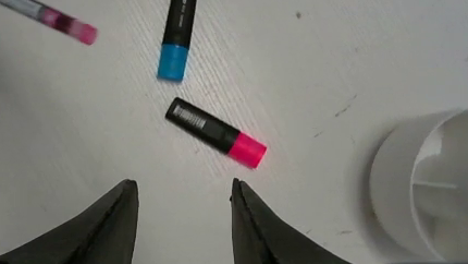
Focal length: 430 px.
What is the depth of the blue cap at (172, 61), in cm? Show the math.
True size: about 3.5 cm
Opposite edges: (169, 80), (175, 45)
Size in the image = sqrt((175 - 169)^2 + (80 - 45)^2) = 36 px
Distance from the camera = focal length * true size / size in the image = 430 * 3.5 / 36 = 41.8 cm
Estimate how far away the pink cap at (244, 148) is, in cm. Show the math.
True size: about 3.1 cm
Opposite edges: (234, 143), (260, 158)
Size in the image = sqrt((260 - 234)^2 + (158 - 143)^2) = 30 px
Distance from the camera = focal length * true size / size in the image = 430 * 3.1 / 30 = 44.4 cm
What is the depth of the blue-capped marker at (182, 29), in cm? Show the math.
True size: about 2.7 cm
Opposite edges: (165, 26), (192, 31)
Size in the image = sqrt((192 - 165)^2 + (31 - 26)^2) = 27 px
Distance from the camera = focal length * true size / size in the image = 430 * 2.7 / 27 = 43.0 cm
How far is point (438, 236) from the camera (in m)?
0.423
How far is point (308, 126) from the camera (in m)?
0.448
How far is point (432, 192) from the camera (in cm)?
39.0
